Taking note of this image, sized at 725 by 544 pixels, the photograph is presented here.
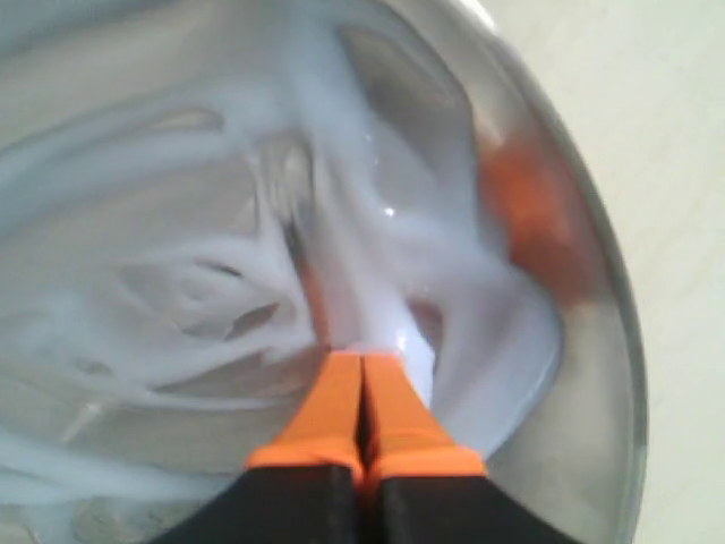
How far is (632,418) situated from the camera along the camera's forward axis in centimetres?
12.7

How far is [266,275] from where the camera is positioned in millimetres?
113

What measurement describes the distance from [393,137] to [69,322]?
0.074 meters

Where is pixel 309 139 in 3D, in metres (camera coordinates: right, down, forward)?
(-0.010, -0.020, 0.106)

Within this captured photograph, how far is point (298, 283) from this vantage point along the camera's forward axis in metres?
0.113

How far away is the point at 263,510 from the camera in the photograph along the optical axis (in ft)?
0.208

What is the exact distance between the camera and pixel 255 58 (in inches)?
4.00

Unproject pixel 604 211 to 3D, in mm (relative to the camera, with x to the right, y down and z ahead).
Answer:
(49, -7, 113)

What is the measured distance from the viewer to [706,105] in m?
0.107

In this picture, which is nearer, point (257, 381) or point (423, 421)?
point (423, 421)

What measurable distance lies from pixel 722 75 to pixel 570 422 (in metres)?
0.077

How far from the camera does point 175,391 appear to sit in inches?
4.65

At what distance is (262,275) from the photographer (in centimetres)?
11.3

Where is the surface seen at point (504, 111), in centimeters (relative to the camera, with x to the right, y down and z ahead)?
(2.8, -2.6, 10.7)

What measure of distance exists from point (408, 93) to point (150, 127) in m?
0.049

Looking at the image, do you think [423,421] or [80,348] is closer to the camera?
[423,421]

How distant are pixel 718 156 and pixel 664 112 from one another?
1.5cm

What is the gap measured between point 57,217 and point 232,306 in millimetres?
37

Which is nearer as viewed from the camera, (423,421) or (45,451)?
(423,421)

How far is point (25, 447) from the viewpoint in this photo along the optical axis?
118 millimetres
